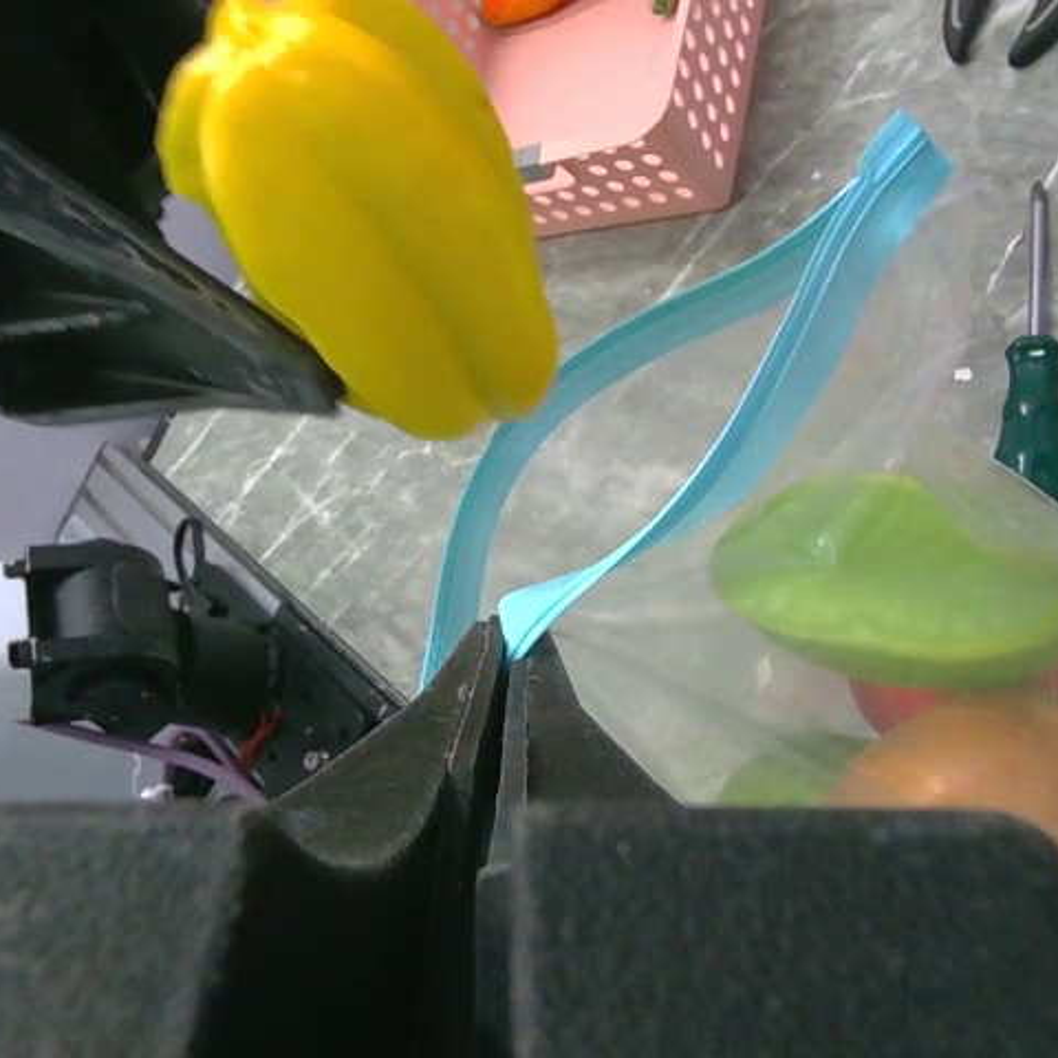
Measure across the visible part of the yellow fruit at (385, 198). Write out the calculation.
Physical span ≈ 4.8 cm
Opposite edges: (261, 298), (493, 112)
Span in the image = √((493 - 261)² + (298 - 112)²) = 297 px
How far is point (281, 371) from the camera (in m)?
0.174
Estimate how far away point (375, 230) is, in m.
0.147
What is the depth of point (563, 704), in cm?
10.6
